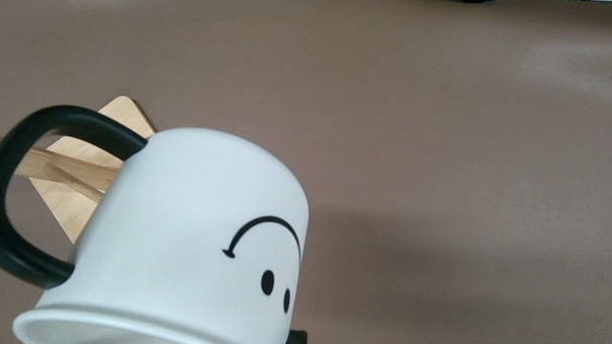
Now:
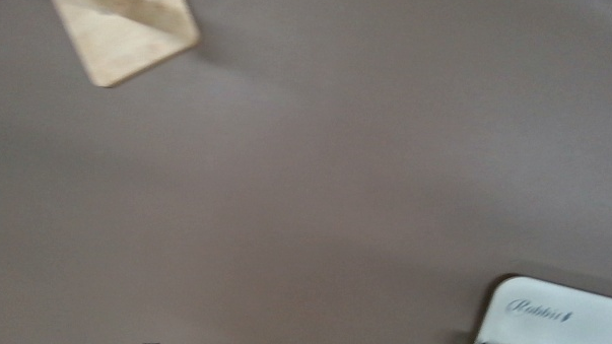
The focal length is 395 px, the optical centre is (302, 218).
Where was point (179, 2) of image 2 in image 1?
hidden
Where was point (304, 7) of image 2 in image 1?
[303, 143]
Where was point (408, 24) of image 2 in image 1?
[412, 138]
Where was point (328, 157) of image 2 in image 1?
[363, 289]
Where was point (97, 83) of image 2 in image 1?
hidden
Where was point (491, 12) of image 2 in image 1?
[489, 110]
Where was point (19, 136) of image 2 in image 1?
[4, 343]
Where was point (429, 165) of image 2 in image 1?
[475, 273]
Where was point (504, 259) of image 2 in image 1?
out of view
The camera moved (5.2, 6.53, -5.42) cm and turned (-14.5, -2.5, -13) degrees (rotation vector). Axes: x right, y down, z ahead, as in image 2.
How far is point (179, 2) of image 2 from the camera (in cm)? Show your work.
Match in image 1: hidden, so can't triangulate
Depth ≈ 50.4 cm
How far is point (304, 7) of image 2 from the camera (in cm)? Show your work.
Match in image 1: (303, 143)
Lens distortion: small
Corrected for the turn = (303, 143) rotated by (14.5, 2.5, 13) degrees = (351, 37)
Shift in x = 351 − 304 = 47 px
Pixels from centre = 351 − 302 = 49 px
Depth = (focal length × move right − pixels from centre × move ahead) / shift = (395 × 5.2 − 49 × (-5.42)) / 47 = (2054 − (-265.58)) / 47 = 2319.58 / 47 = 49.4 cm
